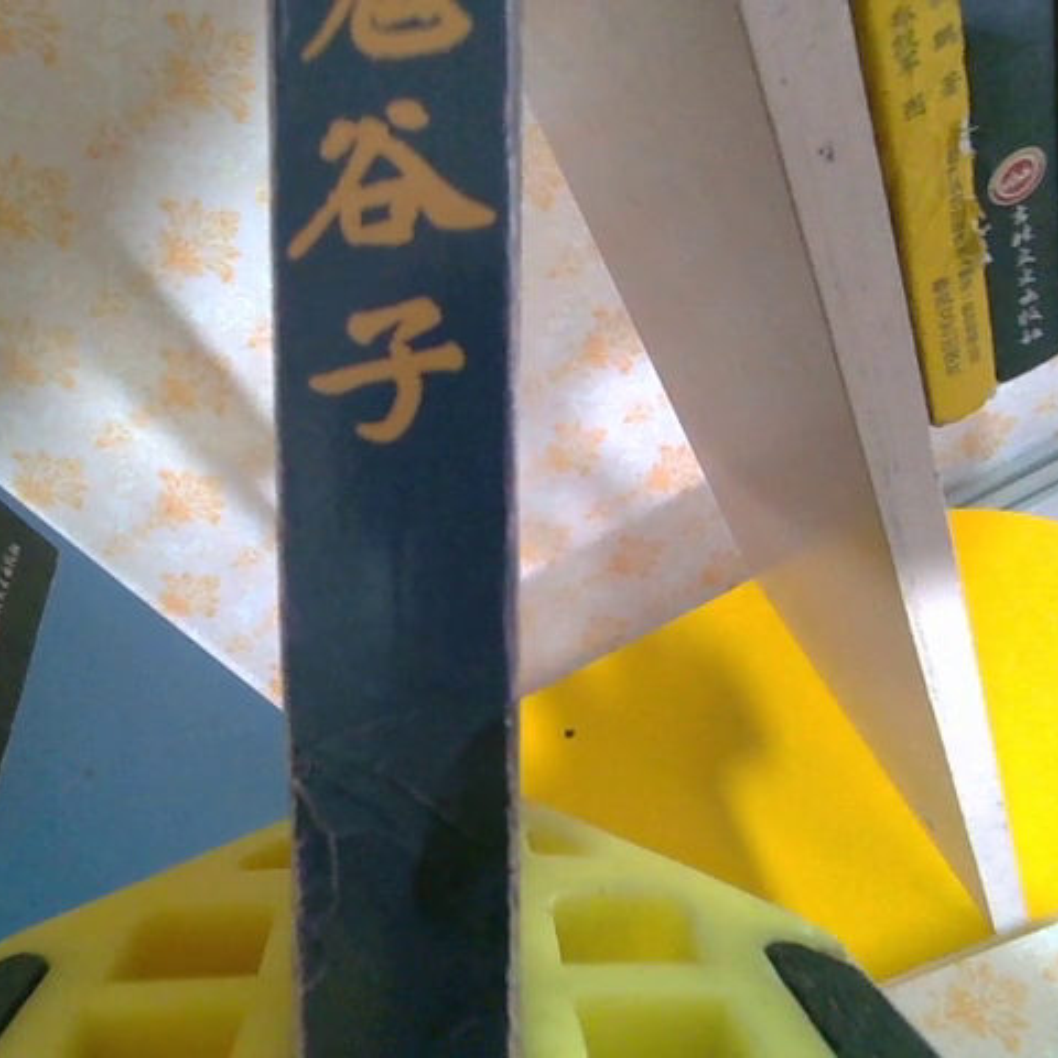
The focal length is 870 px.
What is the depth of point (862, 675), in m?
0.290
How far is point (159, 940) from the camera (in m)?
0.070
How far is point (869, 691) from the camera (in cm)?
29.8
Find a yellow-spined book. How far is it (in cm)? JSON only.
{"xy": [909, 38], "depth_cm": 10.5}
